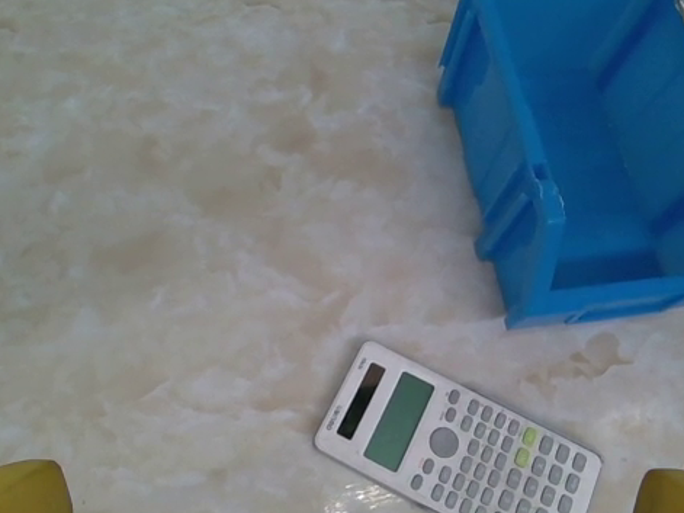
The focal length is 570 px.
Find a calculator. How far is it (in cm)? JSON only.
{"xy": [436, 442], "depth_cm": 35.5}
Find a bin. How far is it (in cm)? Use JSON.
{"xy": [607, 162], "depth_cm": 45.5}
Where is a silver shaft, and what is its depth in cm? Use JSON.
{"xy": [681, 2], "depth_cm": 37.8}
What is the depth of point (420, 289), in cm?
40.7
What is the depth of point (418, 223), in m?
0.426
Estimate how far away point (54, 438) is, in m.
0.353
